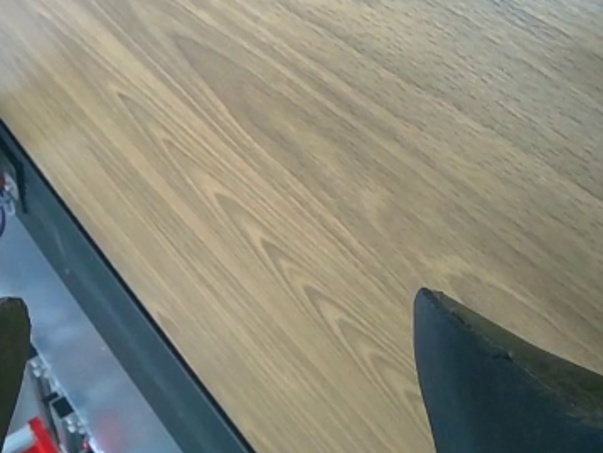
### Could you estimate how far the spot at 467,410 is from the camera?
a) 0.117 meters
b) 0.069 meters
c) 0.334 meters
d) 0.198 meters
a

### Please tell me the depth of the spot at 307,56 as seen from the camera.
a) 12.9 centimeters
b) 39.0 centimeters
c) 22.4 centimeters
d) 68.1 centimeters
c

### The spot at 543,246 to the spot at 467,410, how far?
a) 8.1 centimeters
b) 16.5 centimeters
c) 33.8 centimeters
a

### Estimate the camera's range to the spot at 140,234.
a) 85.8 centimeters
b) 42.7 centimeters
b

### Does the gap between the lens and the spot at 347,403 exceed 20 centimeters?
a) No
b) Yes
b

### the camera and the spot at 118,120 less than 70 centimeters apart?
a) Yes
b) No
a

